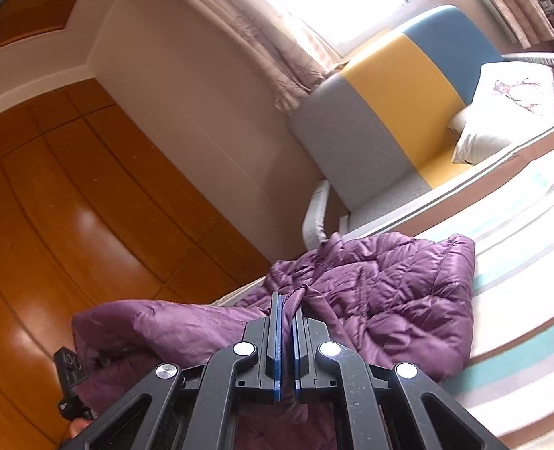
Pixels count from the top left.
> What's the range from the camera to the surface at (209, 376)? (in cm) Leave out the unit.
6.3
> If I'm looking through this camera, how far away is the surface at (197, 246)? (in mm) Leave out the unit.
1668
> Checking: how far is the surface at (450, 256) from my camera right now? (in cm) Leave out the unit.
18.9
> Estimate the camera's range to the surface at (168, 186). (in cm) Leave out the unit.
167.3
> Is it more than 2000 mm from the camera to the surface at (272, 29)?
No
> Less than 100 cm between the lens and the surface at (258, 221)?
No
